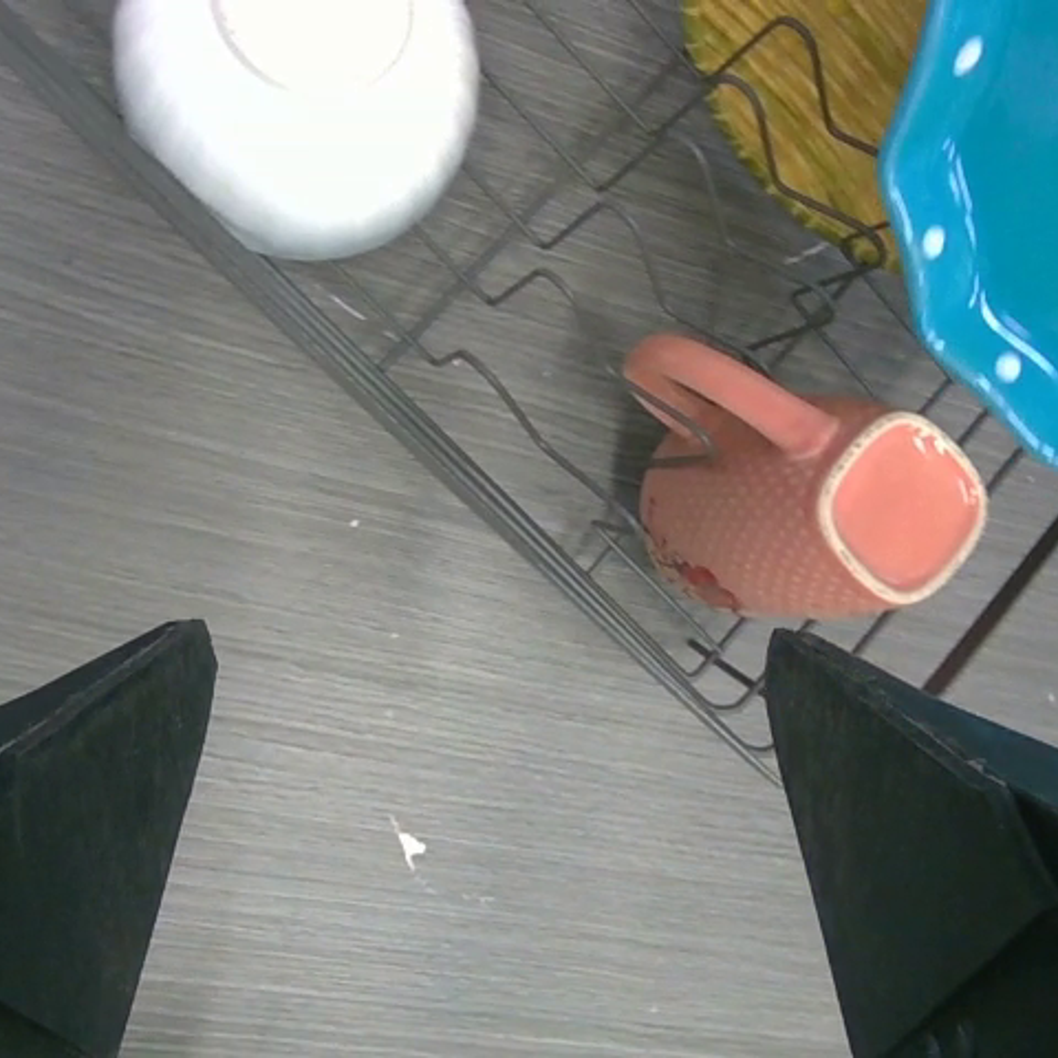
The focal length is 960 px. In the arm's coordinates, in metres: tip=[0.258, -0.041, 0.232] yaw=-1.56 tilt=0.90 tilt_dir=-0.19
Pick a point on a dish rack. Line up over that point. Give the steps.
Dish rack: at (602, 236)
Where the gripper would land: (350, 582)
Offset right in the image ≈ 0.099 m
Offset up in the image ≈ 0.137 m
Image right, in the arm's axes = (cos(yaw), sin(yaw)) = (cos(-1.56), sin(-1.56)) = (0.011, -1.000)
Image up, in the arm's axes = (-sin(yaw), cos(yaw)) = (1.000, 0.011)
Move = offset right × image right + offset up × image up = 0.099 × (0.011, -1.000) + 0.137 × (1.000, 0.011) = (0.138, -0.097) m
Target = tip + move = (0.258, -0.041) + (0.138, -0.097) = (0.396, -0.138) m
Length of the move = √(0.138² + (-0.097)²) = 0.169 m
Lined up to begin with (within 0.02 m)? 0.169 ≥ 0.02, so no
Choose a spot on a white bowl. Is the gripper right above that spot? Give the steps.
White bowl: at (298, 100)
Where the gripper would land: (350, 582)
Offset right in the image ≈ -0.023 m
Offset up in the image ≈ 0.140 m
Image right, in the arm's axes = (cos(yaw), sin(yaw)) = (cos(-1.56), sin(-1.56)) = (0.011, -1.000)
Image up, in the arm's axes = (-sin(yaw), cos(yaw)) = (1.000, 0.011)
Move = offset right × image right + offset up × image up = -0.023 × (0.011, -1.000) + 0.140 × (1.000, 0.011) = (0.140, 0.025) m
Target = tip + move = (0.258, -0.041) + (0.140, 0.025) = (0.398, -0.016) m
Length of the move = √(0.140² + 0.025²) = 0.142 m
Lined up (within 0.02 m)? 0.142 ≥ 0.02, so no
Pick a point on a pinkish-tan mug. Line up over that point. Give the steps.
Pinkish-tan mug: at (816, 523)
Where the gripper would land: (350, 582)
Offset right in the image ≈ 0.119 m
Offset up in the image ≈ 0.021 m
Image right, in the arm's axes = (cos(yaw), sin(yaw)) = (cos(-1.56), sin(-1.56)) = (0.011, -1.000)
Image up, in the arm's axes = (-sin(yaw), cos(yaw)) = (1.000, 0.011)
Move = offset right × image right + offset up × image up = 0.119 × (0.011, -1.000) + 0.021 × (1.000, 0.011) = (0.022, -0.119) m
Target = tip + move = (0.258, -0.041) + (0.022, -0.119) = (0.280, -0.160) m
Length of the move = √(0.022² + (-0.119)²) = 0.121 m
Lined up to begin with (within 0.02 m)? 0.121 ≥ 0.02, so no
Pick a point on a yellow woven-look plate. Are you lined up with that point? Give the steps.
Yellow woven-look plate: at (823, 166)
Where the gripper would land: (350, 582)
Offset right in the image ≈ 0.185 m
Offset up in the image ≈ 0.165 m
Image right, in the arm's axes = (cos(yaw), sin(yaw)) = (cos(-1.56), sin(-1.56)) = (0.011, -1.000)
Image up, in the arm's axes = (-sin(yaw), cos(yaw)) = (1.000, 0.011)
Move = offset right × image right + offset up × image up = 0.185 × (0.011, -1.000) + 0.165 × (1.000, 0.011) = (0.167, -0.183) m
Target = tip + move = (0.258, -0.041) + (0.167, -0.183) = (0.425, -0.224) m
Length of the move = √(0.167² + (-0.183)²) = 0.248 m
Lined up (within 0.02 m)? 0.248 ≥ 0.02, so no
